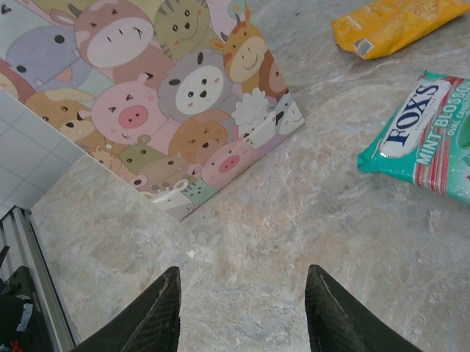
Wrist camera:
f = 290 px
Question: For an observer way out past the orange-yellow packet located at (372, 32) and the teal packet located at (421, 148), facing the camera, which would be the foreground object, the orange-yellow packet located at (372, 32) or the teal packet located at (421, 148)?
Answer: the orange-yellow packet

Question: If this picture were projected onto a screen, which side would the orange-yellow packet located at (372, 32) be on for the audience in front: left or right?
Answer: right

Question: Suppose someone pokes the teal packet located at (421, 148) so it slides right in the picture; does it go toward the centre or away from the centre of the frame?
Answer: away from the centre

Question: A robot reported the orange-yellow packet located at (372, 32) as the less distant object compared with the teal packet located at (421, 148). Was that report accurate?
Answer: no

Question: Gripper's leading side when heading for the orange-yellow packet located at (372, 32), camera view: left or right?
Answer: right

